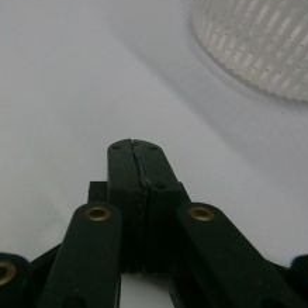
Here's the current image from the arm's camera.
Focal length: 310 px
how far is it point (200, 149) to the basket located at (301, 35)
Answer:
About 79mm
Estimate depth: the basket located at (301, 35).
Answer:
About 174mm
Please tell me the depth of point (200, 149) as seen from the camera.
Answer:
About 180mm
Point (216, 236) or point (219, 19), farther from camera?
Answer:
Point (219, 19)
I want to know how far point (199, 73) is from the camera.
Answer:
About 212mm
